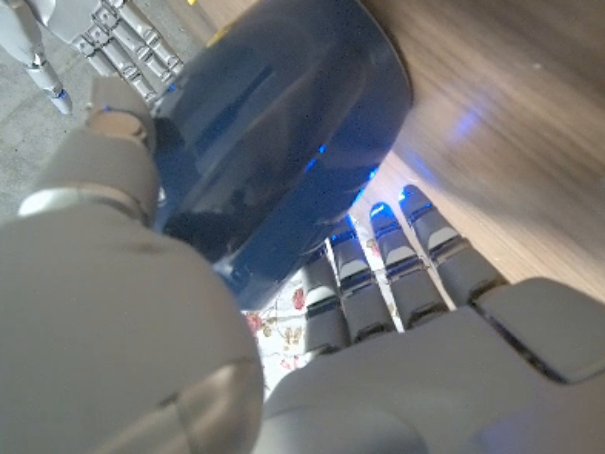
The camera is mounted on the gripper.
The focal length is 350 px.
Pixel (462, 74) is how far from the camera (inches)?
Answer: Approximately 4.2 in.
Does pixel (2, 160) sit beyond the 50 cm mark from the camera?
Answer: Yes.
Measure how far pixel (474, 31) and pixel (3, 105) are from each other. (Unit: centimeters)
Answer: Roughly 106.9 cm.
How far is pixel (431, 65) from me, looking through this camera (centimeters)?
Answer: Somewhere near 11.7 cm.
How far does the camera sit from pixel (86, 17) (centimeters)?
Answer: That's 43.8 cm.
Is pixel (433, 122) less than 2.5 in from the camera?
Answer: No.
